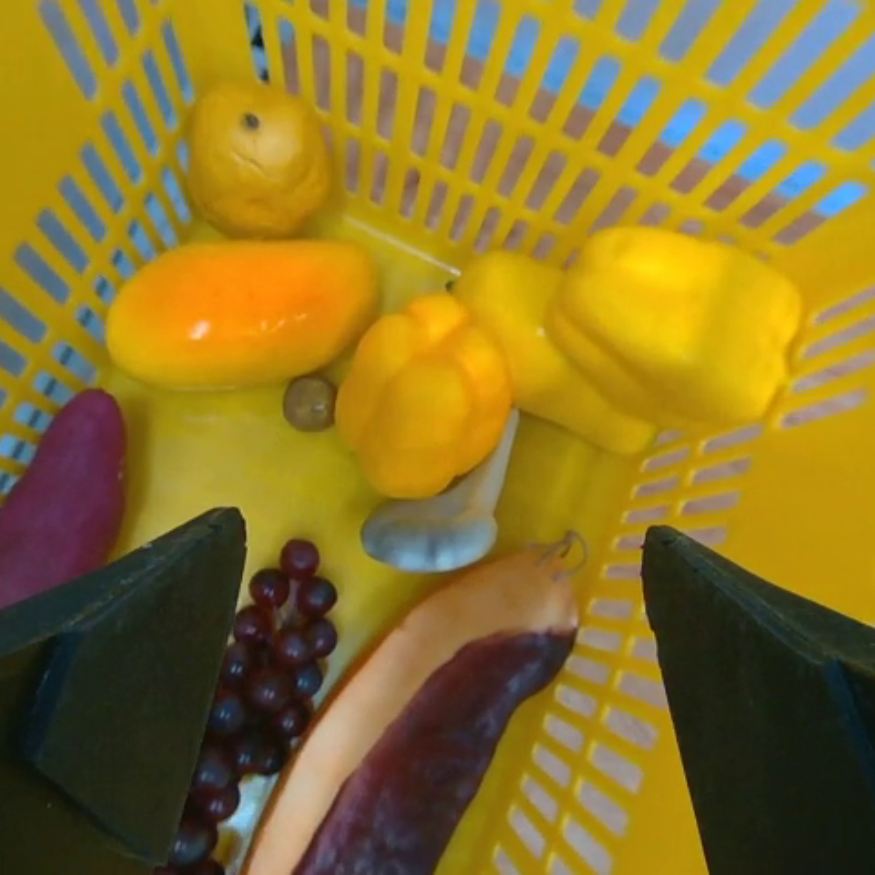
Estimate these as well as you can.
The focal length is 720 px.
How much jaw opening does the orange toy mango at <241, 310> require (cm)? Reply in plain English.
For the orange toy mango at <241, 310>, the width is 6.4 centimetres.
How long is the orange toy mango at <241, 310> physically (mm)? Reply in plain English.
The maximum extent of the orange toy mango at <241, 310> is roughly 114 millimetres.
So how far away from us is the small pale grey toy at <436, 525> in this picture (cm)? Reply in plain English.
The estimated depth of the small pale grey toy at <436, 525> from the camera is 30.8 centimetres.
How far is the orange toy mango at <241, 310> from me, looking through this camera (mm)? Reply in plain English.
In this image, the depth of the orange toy mango at <241, 310> is roughly 300 millimetres.
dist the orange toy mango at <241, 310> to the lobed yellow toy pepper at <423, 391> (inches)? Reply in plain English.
As the crow flies, the orange toy mango at <241, 310> to the lobed yellow toy pepper at <423, 391> is 3.5 inches.
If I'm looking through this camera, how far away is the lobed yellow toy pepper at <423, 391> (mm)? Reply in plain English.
The range from the camera to the lobed yellow toy pepper at <423, 391> is 277 millimetres.
